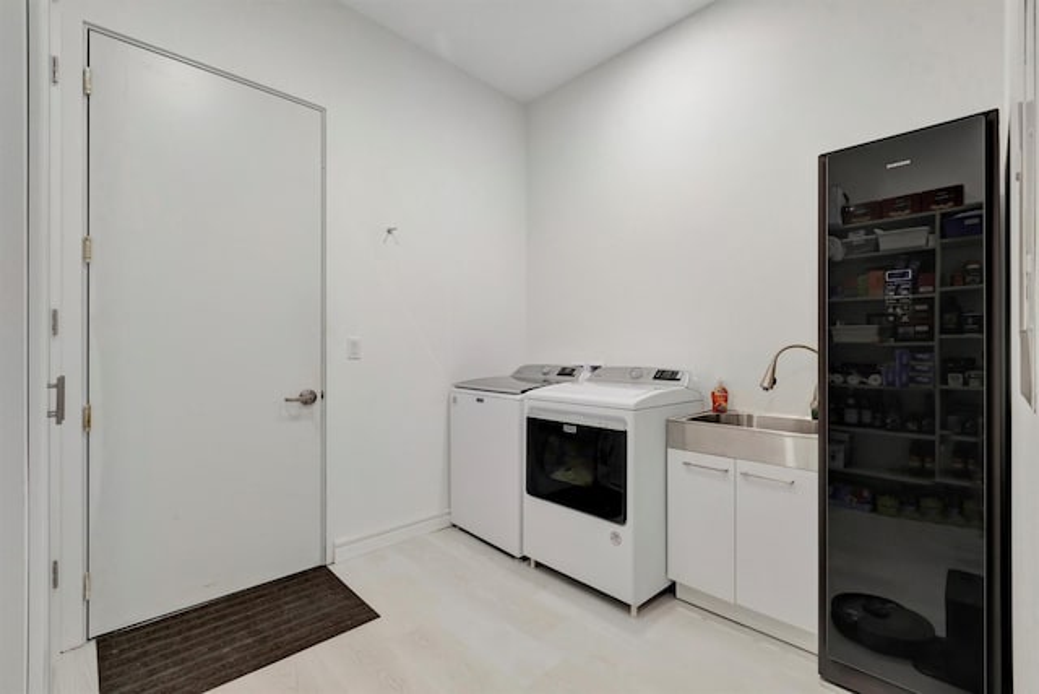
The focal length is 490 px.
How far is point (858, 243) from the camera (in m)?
1.682
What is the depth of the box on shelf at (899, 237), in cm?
159.5
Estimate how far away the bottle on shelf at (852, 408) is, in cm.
168.5
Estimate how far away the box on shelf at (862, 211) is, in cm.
168.1
